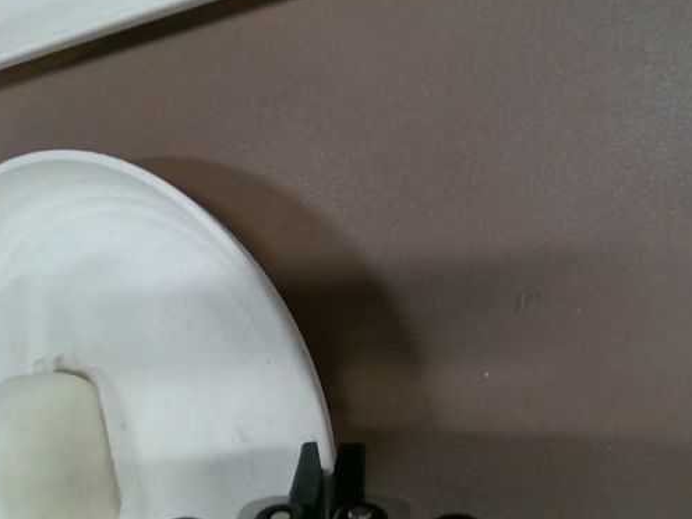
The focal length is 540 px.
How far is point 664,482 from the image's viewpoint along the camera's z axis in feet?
0.450

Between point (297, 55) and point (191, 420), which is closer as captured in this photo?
point (297, 55)

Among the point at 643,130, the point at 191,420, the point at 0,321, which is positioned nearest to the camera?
the point at 643,130

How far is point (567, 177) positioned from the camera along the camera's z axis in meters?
0.140

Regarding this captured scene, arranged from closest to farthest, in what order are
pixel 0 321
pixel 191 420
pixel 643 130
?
pixel 643 130, pixel 191 420, pixel 0 321

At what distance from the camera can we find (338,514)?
0.118 meters

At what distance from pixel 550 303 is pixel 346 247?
0.061m

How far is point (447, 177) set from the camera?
15.2 centimetres

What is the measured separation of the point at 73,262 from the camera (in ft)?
0.660

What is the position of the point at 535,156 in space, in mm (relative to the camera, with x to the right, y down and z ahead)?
(51, -27, 143)

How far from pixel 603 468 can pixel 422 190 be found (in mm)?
92

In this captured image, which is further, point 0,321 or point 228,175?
point 0,321

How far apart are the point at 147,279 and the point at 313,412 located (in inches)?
3.11

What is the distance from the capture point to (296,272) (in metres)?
0.171

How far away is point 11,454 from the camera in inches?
7.06

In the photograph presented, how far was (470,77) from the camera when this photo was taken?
147mm

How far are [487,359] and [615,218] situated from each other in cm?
5.1

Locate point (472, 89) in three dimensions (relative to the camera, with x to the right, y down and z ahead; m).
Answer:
(0.035, -0.046, 0.148)

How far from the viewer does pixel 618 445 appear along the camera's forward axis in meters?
0.141

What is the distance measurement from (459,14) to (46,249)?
0.165 meters

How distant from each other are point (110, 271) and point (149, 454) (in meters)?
0.069

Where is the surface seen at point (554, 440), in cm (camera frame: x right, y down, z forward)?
(5.9, 5.1, 14.7)

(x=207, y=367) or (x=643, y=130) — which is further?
(x=207, y=367)
